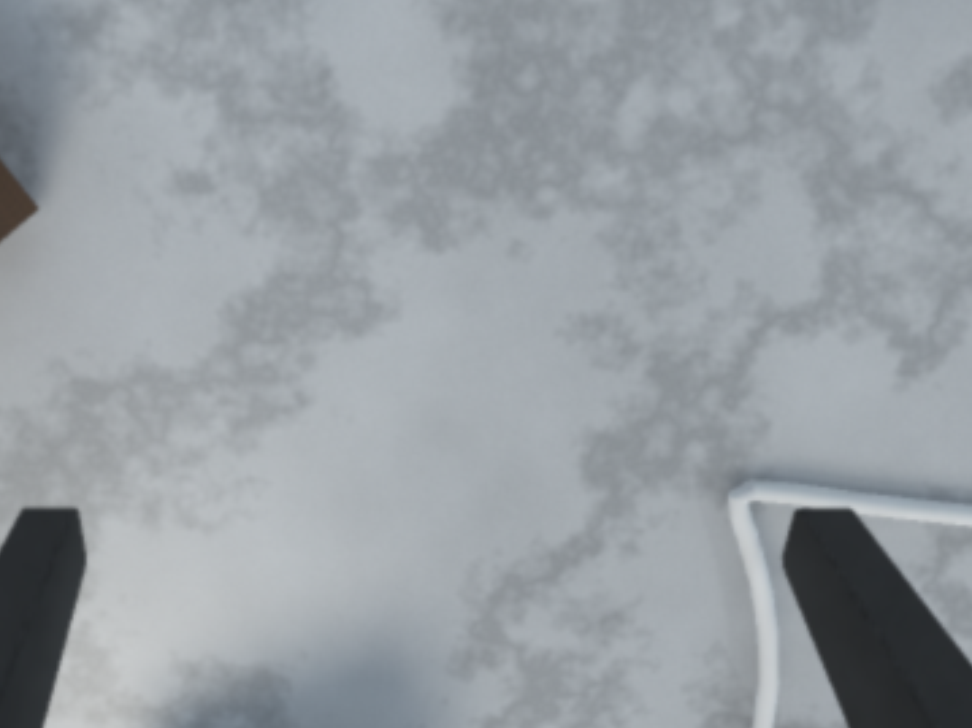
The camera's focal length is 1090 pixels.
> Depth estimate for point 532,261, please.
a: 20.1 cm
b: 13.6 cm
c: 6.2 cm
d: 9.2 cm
a
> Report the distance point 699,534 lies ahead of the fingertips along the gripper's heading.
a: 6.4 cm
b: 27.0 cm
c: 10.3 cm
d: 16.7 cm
a
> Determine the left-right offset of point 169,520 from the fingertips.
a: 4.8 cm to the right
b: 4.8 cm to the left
b
